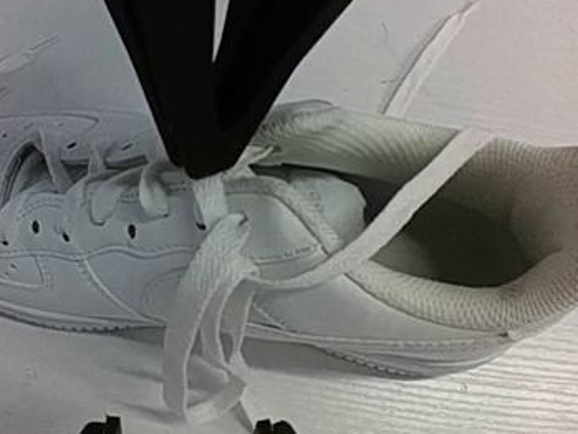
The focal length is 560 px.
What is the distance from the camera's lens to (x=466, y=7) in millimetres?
309

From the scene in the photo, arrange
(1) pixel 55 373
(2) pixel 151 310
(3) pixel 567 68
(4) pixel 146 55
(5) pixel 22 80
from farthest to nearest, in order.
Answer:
(3) pixel 567 68, (5) pixel 22 80, (1) pixel 55 373, (2) pixel 151 310, (4) pixel 146 55

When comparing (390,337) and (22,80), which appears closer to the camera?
(390,337)

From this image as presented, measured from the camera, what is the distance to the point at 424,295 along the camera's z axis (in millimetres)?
157

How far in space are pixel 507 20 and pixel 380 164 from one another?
0.196 meters

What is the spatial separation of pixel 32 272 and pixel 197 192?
0.266ft

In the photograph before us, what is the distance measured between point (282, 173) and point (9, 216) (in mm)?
93

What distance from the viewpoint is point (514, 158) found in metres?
0.170

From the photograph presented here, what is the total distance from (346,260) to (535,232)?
2.87 inches

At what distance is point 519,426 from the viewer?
23.4 cm

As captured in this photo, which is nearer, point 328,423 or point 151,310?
point 151,310

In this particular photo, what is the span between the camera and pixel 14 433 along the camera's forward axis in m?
0.219

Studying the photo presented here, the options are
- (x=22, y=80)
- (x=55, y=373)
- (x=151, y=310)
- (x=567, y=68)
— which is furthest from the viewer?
(x=567, y=68)

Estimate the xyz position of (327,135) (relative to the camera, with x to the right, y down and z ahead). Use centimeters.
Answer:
(1.1, -2.3, 16.0)

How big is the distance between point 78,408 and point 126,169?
122mm

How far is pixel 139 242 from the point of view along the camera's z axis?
0.538ft

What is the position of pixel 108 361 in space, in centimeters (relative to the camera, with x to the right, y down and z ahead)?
(-7.7, 6.5, 23.3)

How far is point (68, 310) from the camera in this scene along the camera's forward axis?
0.201 metres

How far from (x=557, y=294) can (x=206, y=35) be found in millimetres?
115

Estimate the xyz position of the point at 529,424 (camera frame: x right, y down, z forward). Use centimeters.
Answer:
(11.2, 9.6, 23.5)

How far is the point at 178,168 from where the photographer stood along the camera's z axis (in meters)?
0.155

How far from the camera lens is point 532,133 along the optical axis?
0.283 m

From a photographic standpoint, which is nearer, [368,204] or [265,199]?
[265,199]
